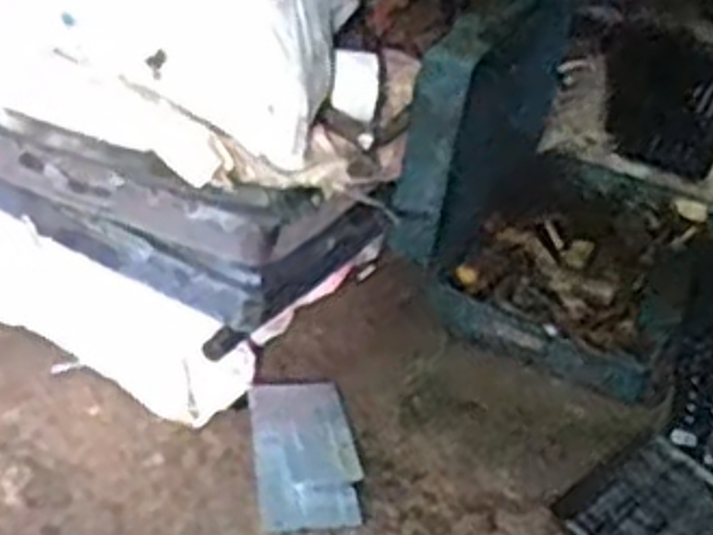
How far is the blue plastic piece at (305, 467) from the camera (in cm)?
130.4
